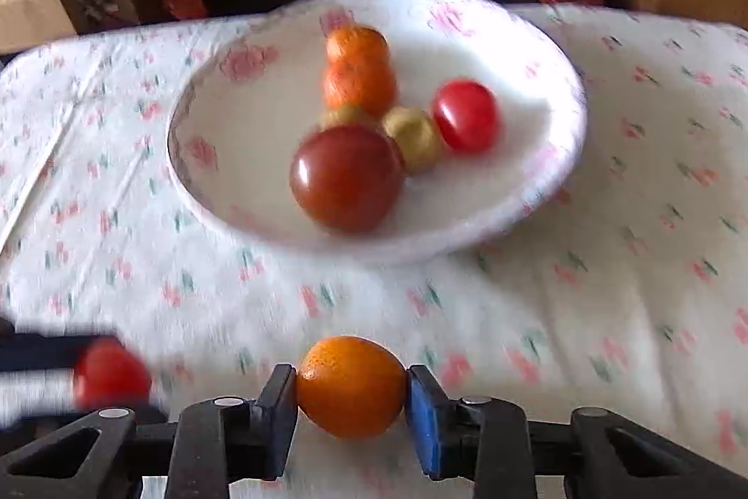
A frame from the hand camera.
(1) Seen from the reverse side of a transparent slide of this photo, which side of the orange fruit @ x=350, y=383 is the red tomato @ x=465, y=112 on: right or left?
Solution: left
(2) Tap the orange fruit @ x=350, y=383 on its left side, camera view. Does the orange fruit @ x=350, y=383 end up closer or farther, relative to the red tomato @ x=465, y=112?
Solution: closer
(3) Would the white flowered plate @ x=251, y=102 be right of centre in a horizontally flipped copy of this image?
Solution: yes
